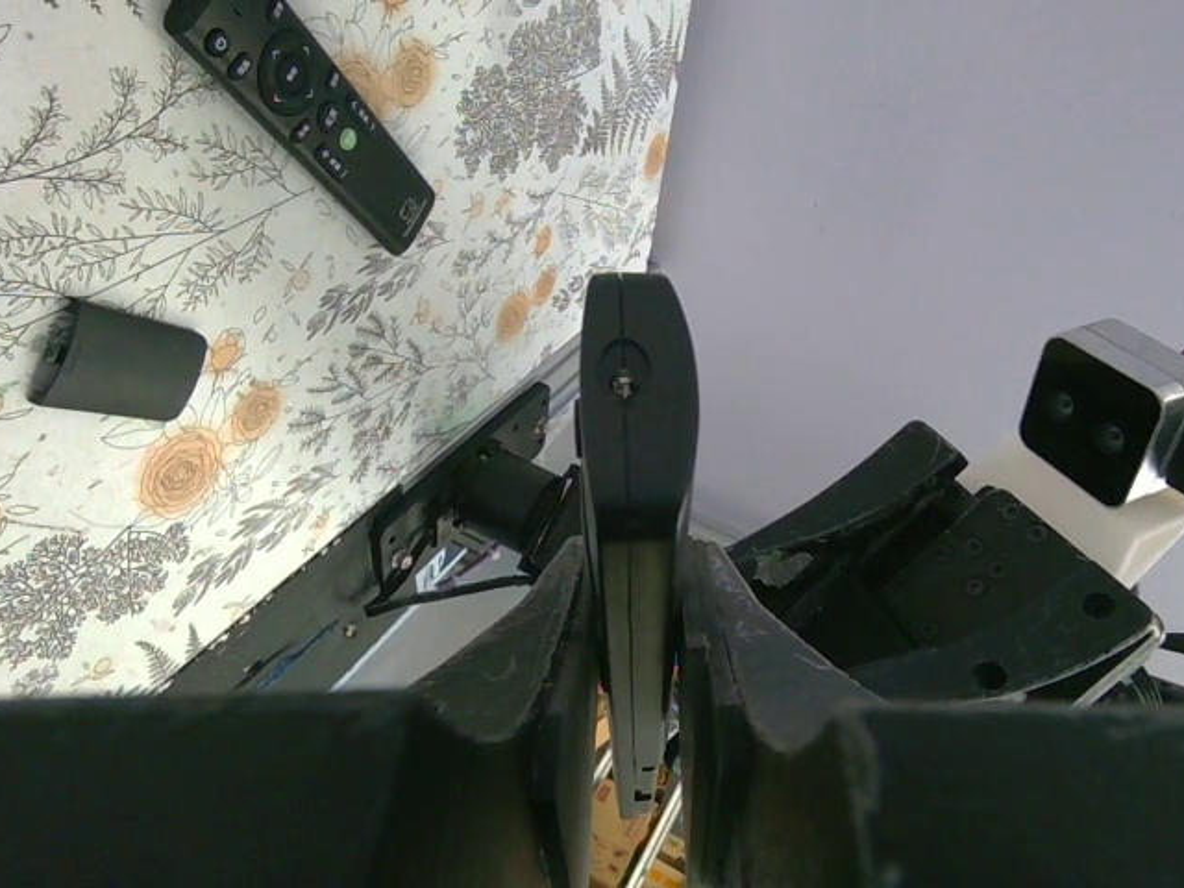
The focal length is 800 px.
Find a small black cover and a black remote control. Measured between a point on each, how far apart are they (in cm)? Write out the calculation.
Small black cover: at (119, 361), depth ≈ 28.2 cm
Black remote control: at (250, 41), depth ≈ 27.3 cm
Difference in the image plane ≈ 12.1 cm
Depth difference = 28.2 − 27.3 = 0.9 cm
Total distance = √(difference in the image plane² + depth difference²) = √(12.1² + 0.9²) = 12.1 cm
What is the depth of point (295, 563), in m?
0.44
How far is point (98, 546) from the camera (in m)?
0.32
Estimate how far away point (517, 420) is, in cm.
60.5
